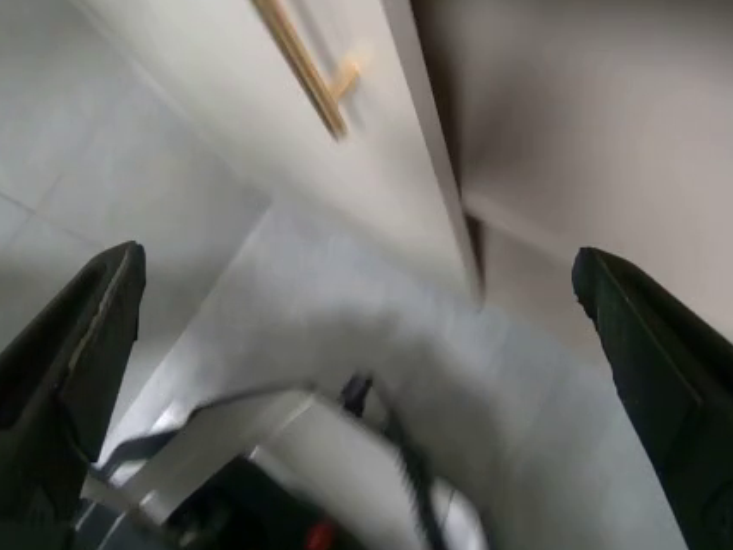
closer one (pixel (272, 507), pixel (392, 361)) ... pixel (272, 507)
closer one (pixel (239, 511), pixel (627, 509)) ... pixel (239, 511)
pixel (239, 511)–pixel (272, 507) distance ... 40 millimeters
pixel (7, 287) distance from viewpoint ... 667 millimeters
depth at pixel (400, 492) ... 615 millimeters
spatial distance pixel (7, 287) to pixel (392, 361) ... 543 millimeters
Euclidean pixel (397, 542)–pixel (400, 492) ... 50 millimeters
